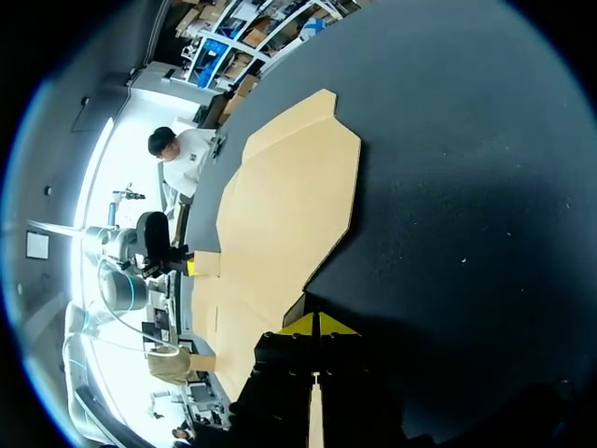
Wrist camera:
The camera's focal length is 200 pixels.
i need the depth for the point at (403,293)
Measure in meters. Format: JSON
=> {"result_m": 0.085}
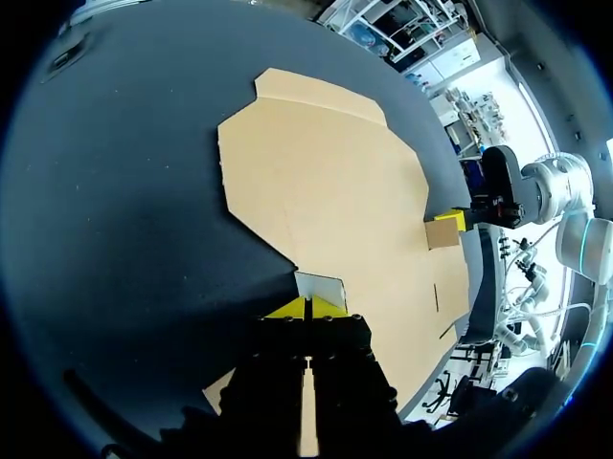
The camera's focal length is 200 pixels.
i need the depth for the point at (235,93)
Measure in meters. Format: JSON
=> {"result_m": 0.128}
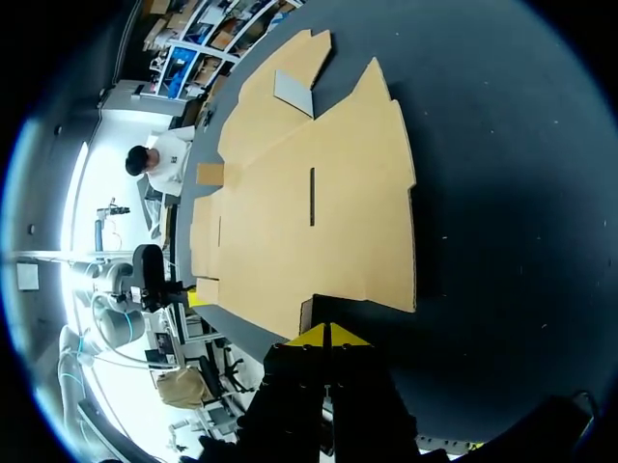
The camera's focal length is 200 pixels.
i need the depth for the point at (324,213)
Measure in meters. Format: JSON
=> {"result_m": 0.133}
